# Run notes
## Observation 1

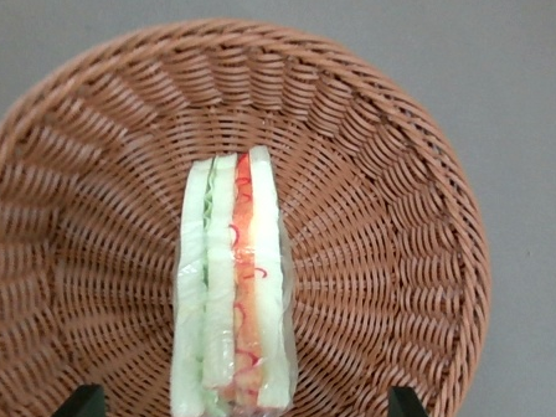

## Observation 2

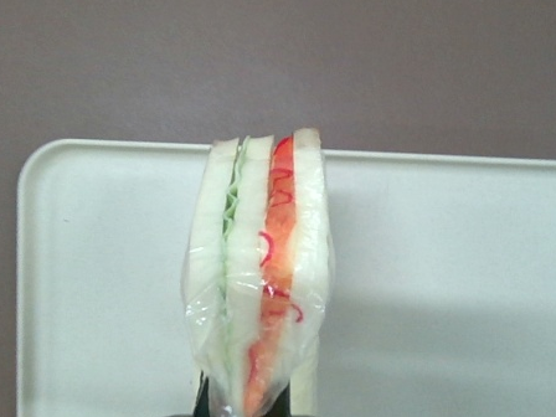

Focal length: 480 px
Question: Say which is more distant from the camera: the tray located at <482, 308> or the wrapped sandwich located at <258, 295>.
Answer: The tray

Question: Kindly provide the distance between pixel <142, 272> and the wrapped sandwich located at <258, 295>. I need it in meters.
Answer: 0.192m

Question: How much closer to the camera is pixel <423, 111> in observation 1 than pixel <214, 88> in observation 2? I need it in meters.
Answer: 0.053m

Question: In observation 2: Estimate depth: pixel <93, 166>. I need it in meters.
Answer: 0.316m

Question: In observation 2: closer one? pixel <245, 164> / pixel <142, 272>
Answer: Pixel <245, 164>

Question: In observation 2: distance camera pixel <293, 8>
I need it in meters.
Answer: 0.313m

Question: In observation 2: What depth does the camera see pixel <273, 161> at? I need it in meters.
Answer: 0.176m

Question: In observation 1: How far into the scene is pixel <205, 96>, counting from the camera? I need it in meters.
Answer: 0.287m

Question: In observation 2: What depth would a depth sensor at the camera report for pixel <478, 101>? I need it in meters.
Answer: 0.306m

